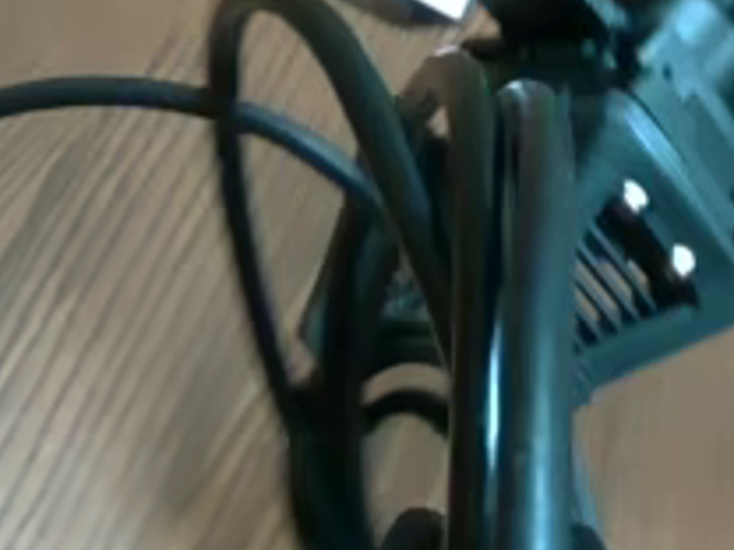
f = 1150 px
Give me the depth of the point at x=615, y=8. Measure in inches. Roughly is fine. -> 11 in.
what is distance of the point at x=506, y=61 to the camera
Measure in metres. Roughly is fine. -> 0.29 m.
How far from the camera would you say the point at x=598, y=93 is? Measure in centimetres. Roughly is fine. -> 26 cm.
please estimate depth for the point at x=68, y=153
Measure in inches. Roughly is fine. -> 21 in.
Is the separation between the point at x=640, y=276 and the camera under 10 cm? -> No.
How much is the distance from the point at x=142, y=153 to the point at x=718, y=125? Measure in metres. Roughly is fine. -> 0.33 m.
